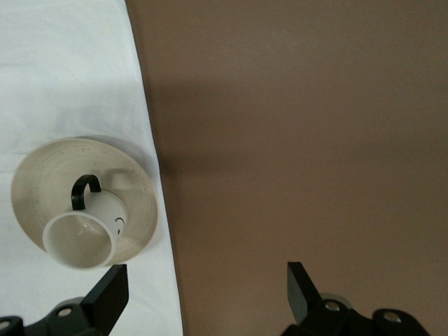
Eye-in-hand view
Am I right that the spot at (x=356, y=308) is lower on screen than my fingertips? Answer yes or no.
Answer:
yes
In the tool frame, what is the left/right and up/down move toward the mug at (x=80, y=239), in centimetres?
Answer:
22.6 cm to the left, 8.8 cm down
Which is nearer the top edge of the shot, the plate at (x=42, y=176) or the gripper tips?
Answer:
the plate at (x=42, y=176)
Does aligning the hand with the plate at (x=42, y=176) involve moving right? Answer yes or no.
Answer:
no
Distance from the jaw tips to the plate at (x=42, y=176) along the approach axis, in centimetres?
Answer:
about 26.2 cm
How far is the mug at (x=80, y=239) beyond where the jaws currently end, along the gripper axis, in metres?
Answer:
about 0.274 m
